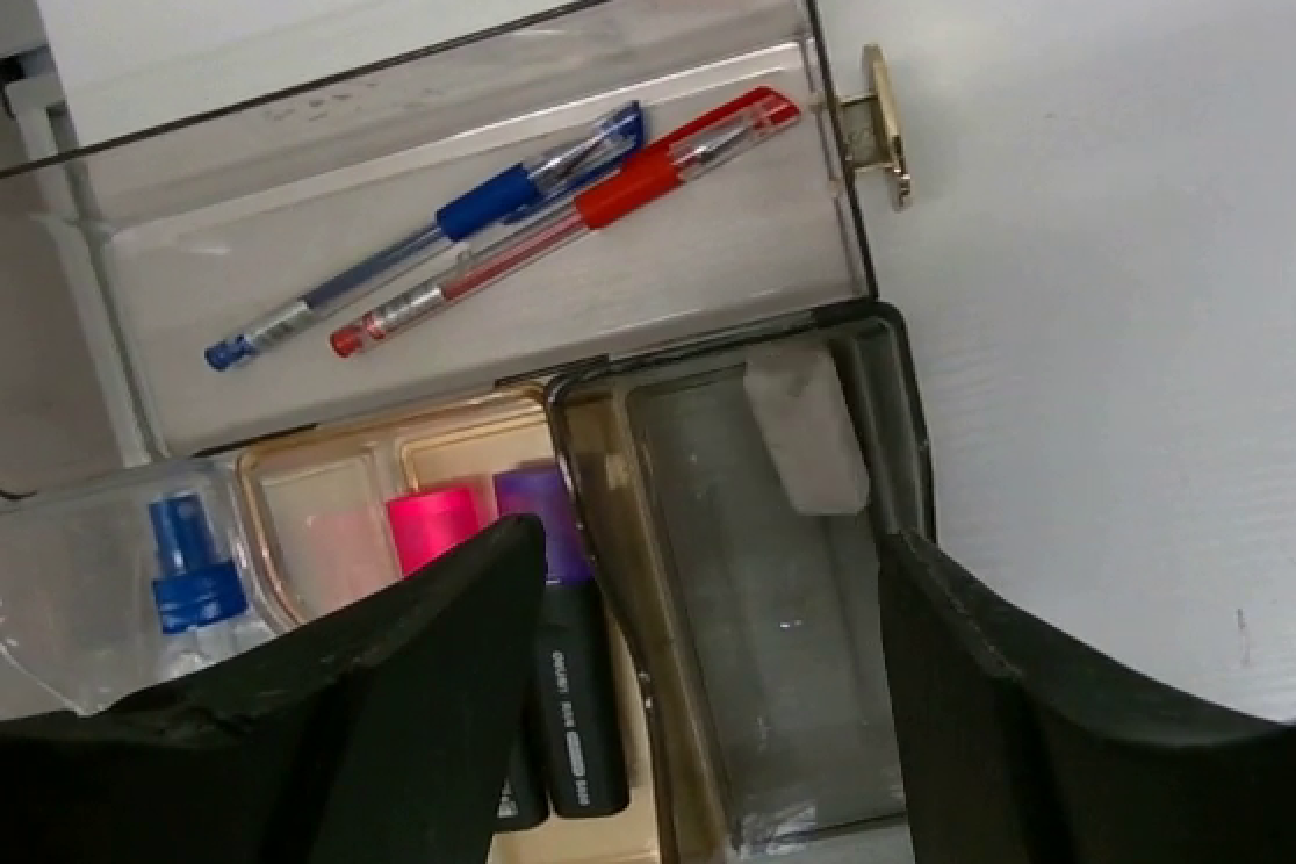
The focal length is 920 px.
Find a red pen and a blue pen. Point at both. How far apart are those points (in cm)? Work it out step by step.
Red pen: pixel (756, 117), depth ≈ 24.5 cm
Blue pen: pixel (570, 166), depth ≈ 25.0 cm
Difference in the image plane ≈ 5.2 cm
Depth difference = 25.0 - 24.5 = 0.5 cm
Total distance = √(difference in the image plane² + depth difference²) = √(5.2² + 0.5²) = 5.2 cm
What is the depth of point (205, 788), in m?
0.057
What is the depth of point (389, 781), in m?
0.086
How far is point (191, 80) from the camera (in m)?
0.267
